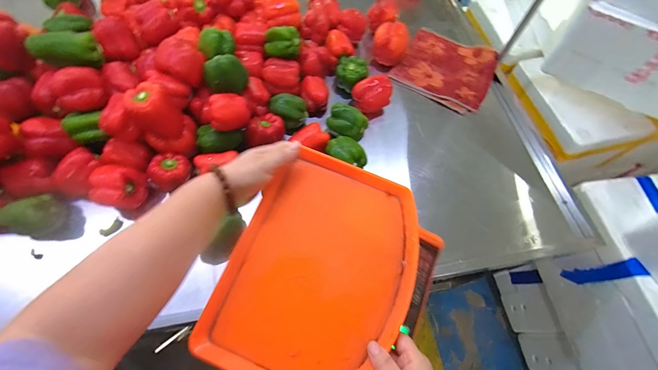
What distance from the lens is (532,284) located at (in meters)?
1.03

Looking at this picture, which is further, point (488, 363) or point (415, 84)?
point (488, 363)

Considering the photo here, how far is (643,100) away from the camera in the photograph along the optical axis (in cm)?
80.7

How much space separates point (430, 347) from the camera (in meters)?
1.21

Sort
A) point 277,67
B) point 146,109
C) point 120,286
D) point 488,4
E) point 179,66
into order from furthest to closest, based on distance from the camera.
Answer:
1. point 488,4
2. point 277,67
3. point 179,66
4. point 146,109
5. point 120,286

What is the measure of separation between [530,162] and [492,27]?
2.325ft

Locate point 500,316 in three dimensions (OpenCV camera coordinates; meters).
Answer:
(0.718, 0.553, 1.227)

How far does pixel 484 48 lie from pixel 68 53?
1032mm

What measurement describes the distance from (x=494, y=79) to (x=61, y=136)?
1068 mm

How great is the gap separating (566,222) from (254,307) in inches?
27.75

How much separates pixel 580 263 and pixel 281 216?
2.865 feet

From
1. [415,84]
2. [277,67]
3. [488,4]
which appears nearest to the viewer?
[277,67]

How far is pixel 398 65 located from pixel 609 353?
0.95 meters

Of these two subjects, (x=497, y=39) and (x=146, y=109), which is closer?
(x=146, y=109)

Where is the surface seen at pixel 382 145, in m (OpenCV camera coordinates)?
(0.134, -0.100, 0.734)

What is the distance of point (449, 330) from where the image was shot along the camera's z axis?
4.083 feet

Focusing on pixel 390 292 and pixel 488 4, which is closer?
pixel 390 292

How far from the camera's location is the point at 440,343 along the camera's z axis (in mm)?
1232

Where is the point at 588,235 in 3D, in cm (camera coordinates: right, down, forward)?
(55.1, 10.7, 62.1)

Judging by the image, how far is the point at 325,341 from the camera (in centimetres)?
34.9

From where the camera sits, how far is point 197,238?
1.126ft

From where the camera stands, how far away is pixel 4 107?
56.9 centimetres

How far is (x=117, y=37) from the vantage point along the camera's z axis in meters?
0.67
